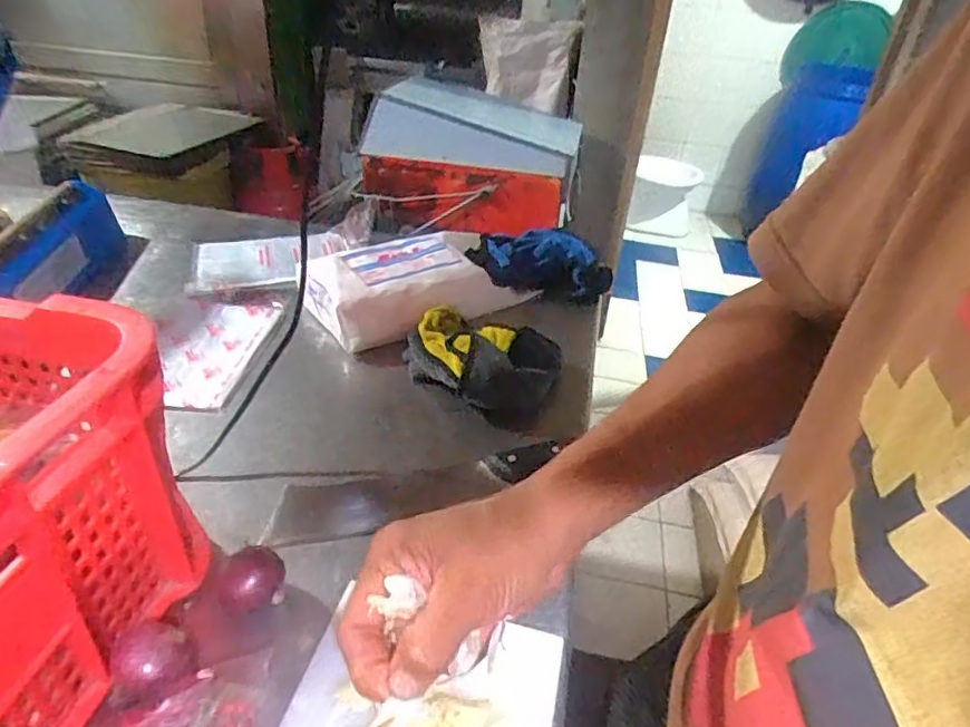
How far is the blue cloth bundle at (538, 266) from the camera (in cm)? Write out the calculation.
Edge pixels: (466, 251), (612, 281)
True size ≈ 20.4 cm
Size in pixels = √((612 − 466)² + (281 − 251)²) = 149 px
Focal length ≈ 620 px
Distance = focal length × true size / size in pixels = 620 × 20.4 / 149 = 84.9 cm
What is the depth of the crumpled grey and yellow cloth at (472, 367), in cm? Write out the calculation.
Edge pixels: (416, 324), (551, 398)
True size ≈ 15.9 cm
Size in pixels = √((551 − 416)² + (398 − 324)²) = 154 px
Distance = focal length × true size / size in pixels = 620 × 15.9 / 154 = 64.0 cm
